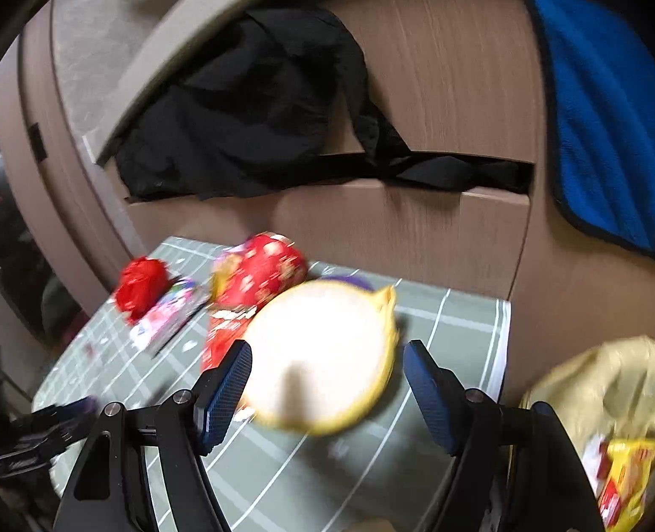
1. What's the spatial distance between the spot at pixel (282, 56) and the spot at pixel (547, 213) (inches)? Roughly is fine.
9 inches
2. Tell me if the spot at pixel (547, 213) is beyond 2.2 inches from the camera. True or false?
true
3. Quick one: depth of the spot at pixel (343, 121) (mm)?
173 millimeters
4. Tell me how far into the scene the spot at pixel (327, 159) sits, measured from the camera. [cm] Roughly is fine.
21 centimeters
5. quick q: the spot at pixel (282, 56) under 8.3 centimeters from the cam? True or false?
false
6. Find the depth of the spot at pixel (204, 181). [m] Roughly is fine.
0.24 meters
